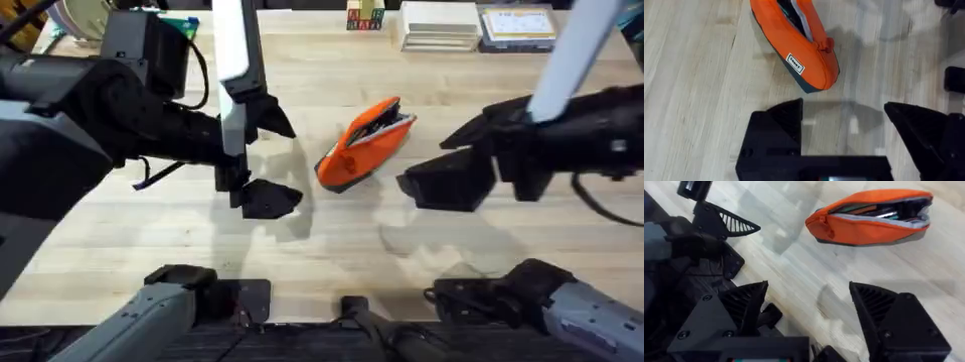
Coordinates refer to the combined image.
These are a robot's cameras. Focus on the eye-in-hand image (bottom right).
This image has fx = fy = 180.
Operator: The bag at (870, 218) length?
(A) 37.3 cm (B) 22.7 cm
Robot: B
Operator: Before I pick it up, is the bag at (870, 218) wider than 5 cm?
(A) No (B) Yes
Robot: B
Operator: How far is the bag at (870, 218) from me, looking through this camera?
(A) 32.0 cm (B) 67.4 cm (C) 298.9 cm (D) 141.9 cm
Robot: A
